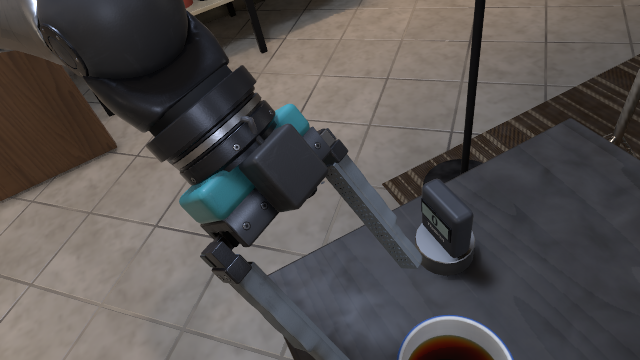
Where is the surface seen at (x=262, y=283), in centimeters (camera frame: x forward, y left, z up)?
(23.8, 3.2, -5.7)

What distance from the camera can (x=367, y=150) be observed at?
1600mm

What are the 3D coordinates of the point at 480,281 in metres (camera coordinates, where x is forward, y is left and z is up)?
(0.434, -0.161, -0.102)

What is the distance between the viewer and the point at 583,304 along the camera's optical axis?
0.401 meters

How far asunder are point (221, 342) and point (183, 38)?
1.113 metres

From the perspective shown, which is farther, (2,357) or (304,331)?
(2,357)

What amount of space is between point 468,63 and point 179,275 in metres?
1.426

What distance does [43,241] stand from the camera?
157.7 centimetres

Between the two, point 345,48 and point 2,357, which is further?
point 345,48

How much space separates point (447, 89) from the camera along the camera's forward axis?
1.758m

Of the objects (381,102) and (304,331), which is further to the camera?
(381,102)

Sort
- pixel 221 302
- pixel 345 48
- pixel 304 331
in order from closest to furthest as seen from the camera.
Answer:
pixel 304 331, pixel 221 302, pixel 345 48

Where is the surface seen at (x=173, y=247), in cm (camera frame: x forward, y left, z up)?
(145.0, 49.0, -22.6)

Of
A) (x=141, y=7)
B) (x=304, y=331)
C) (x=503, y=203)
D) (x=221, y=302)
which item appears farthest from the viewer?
(x=221, y=302)

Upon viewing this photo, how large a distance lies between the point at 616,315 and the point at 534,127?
1271 mm

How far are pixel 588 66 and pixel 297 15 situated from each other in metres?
1.470

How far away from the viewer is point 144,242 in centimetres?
149.0

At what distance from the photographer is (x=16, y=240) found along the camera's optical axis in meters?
1.606

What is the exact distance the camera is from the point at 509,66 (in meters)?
1.788

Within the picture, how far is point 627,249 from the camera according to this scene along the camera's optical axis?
0.429 m

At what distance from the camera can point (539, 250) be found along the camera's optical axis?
445 mm

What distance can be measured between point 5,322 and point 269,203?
154.4 cm

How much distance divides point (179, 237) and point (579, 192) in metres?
1.266
